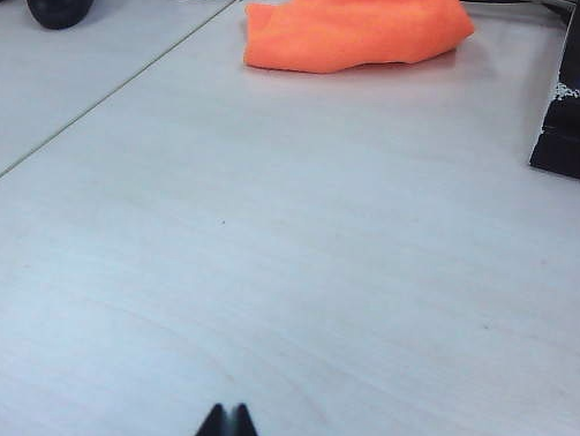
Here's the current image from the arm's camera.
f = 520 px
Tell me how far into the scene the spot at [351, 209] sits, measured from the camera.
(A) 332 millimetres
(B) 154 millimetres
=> A
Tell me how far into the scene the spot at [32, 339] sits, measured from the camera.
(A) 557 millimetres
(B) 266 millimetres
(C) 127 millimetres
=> B
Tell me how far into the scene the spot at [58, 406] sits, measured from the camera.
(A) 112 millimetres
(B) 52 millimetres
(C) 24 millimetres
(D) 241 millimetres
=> D
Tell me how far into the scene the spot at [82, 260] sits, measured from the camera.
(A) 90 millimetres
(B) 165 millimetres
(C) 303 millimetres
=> C
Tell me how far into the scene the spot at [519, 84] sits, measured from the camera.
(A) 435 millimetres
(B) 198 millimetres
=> A
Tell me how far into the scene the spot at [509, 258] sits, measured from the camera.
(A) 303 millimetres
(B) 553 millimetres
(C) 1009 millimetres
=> A
